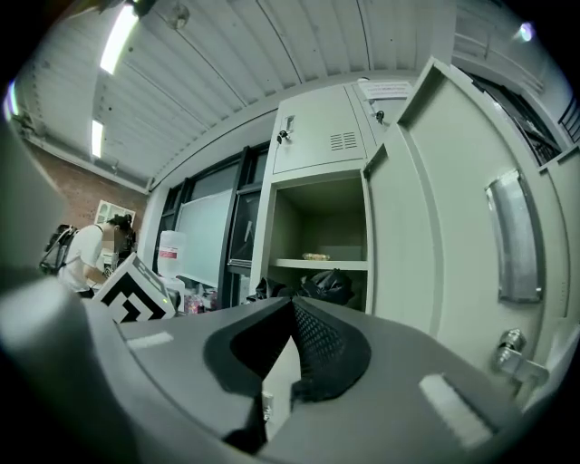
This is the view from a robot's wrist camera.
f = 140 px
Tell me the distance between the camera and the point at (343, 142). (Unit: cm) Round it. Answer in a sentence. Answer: Looking through the camera, the point at (343, 142) is about 31 cm away.
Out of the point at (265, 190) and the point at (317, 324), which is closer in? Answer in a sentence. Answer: From the camera's viewpoint, the closer of the point at (265, 190) and the point at (317, 324) is the point at (317, 324).
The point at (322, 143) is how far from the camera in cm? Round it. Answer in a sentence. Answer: The estimated depth of the point at (322, 143) from the camera is 33 cm.
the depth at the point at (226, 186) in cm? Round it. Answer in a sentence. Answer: The range from the camera to the point at (226, 186) is 174 cm.
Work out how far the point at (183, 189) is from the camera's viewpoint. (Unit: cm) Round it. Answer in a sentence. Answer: Measured from the camera, the point at (183, 189) is 217 cm away.
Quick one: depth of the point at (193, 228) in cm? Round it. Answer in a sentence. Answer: Judging by eye, the point at (193, 228) is 182 cm from the camera.
